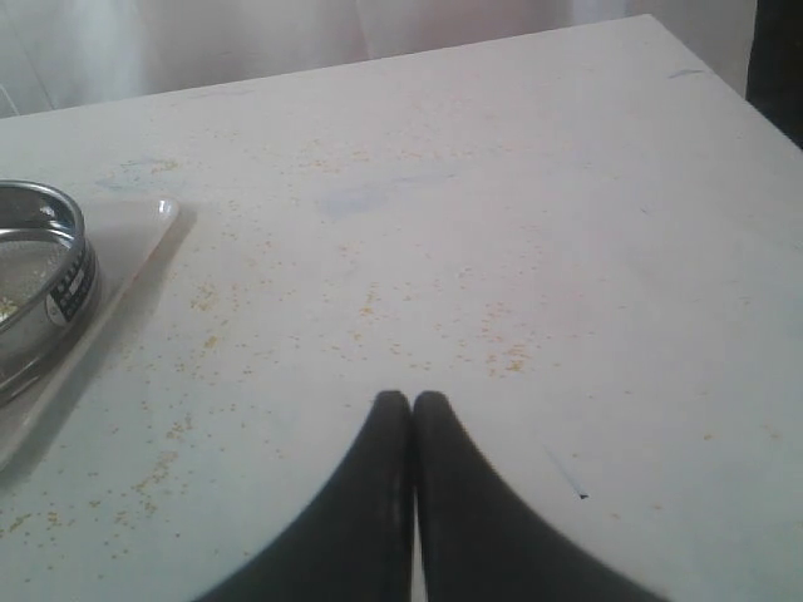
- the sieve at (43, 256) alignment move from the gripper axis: left by 0.253m, down by 0.069m
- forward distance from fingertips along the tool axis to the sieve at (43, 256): 0.326m
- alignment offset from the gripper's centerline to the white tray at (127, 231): left by 0.203m, down by 0.059m
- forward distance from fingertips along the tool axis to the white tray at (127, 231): 0.353m
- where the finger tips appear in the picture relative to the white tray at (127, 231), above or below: below
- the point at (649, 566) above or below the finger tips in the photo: below
